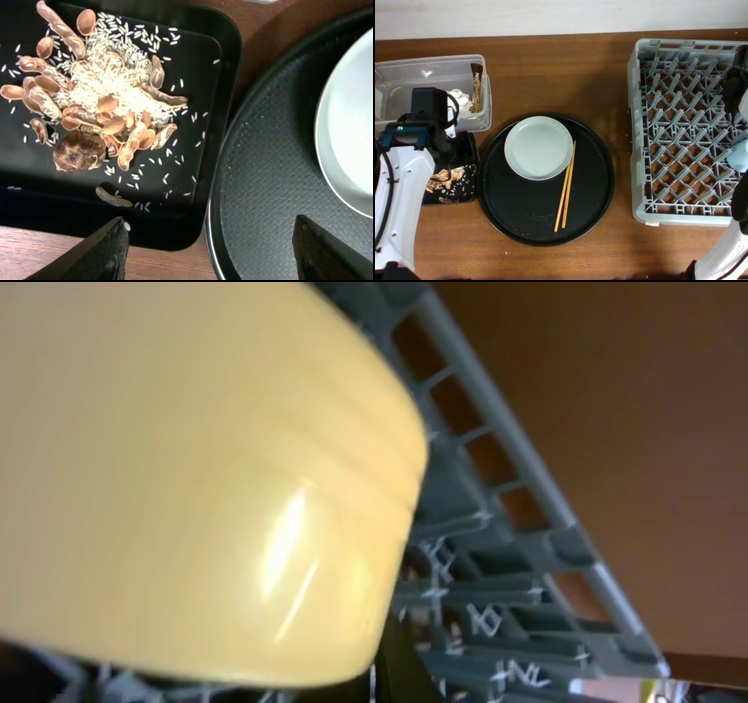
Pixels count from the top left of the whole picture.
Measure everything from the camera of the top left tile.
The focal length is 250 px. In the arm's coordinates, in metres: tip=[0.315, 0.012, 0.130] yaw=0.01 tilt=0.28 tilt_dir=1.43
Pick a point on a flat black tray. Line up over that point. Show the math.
Flat black tray: pixel (10, 194)
Going straight down, the gripper lands at: (206, 152)
Gap right in the picture ≈ -0.175 m
Gap up in the picture ≈ -0.038 m
Picture right, in the arm's axes = (cos(yaw), sin(yaw)) = (cos(0.01), sin(0.01)) = (1.000, 0.010)
Picture up, in the arm's axes = (-sin(yaw), cos(yaw)) = (-0.010, 1.000)
Move = gap right · picture right + gap up · picture up = -0.175 · (1.000, 0.010) + (-0.038) · (-0.010, 1.000) = (-0.175, -0.040) m
Goal = tip + move = (0.315, 0.012) + (-0.175, -0.040) = (0.140, -0.028) m
Distance to move = √((-0.175)² + (-0.040)²) = 0.180 m
Lined up before moving (within 0.02 m)? 0.180 ≥ 0.02, so no
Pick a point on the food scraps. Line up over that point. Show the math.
Food scraps: pixel (96, 101)
Going straight down, the gripper lands at: (206, 152)
Gap right in the picture ≈ -0.090 m
Gap up in the picture ≈ 0.045 m
Picture right, in the arm's axes = (cos(yaw), sin(yaw)) = (cos(0.01), sin(0.01)) = (1.000, 0.010)
Picture up, in the arm's axes = (-sin(yaw), cos(yaw)) = (-0.010, 1.000)
Move = gap right · picture right + gap up · picture up = -0.090 · (1.000, 0.010) + 0.045 · (-0.010, 1.000) = (-0.090, 0.044) m
Goal = tip + move = (0.315, 0.012) + (-0.090, 0.044) = (0.225, 0.056) m
Distance to move = √((-0.090)² + 0.044²) = 0.100 m
Lined up before moving (within 0.02 m)? 0.100 ≥ 0.02, so no
